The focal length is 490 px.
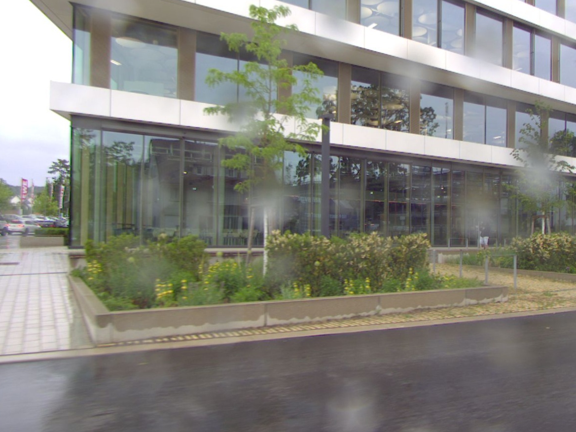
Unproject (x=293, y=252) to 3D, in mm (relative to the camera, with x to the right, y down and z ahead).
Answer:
(119, 670, 9375)

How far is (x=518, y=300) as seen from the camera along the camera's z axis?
8.81m

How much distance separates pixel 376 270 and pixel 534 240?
687 centimetres

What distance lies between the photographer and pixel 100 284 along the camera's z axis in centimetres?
1017

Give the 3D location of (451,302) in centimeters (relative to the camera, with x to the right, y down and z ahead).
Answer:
(298, 151, 855)

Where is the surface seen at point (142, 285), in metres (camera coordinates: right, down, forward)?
(-2.50, 1.16, 8.74)

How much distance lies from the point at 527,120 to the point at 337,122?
9850 mm

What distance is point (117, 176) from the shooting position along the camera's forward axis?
3083 cm

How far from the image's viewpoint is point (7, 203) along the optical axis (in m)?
79.3

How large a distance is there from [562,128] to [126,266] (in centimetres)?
1551

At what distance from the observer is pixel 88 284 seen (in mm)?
9500

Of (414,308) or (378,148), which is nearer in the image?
(414,308)

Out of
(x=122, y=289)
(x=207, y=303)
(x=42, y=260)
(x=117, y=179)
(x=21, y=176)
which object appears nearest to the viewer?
(x=207, y=303)

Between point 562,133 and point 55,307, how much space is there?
1636 centimetres

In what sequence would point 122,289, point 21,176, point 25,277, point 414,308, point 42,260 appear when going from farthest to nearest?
point 21,176, point 42,260, point 25,277, point 122,289, point 414,308

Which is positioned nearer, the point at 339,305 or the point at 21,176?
the point at 339,305

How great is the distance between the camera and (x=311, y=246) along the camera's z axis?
383 inches

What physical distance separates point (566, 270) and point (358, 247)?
21.3 ft

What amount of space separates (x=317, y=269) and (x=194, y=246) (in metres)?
3.09

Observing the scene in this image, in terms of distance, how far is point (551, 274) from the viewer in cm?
1254

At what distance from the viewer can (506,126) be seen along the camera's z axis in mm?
30608

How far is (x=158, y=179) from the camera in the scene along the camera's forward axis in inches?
2231

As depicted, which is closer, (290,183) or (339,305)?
(339,305)
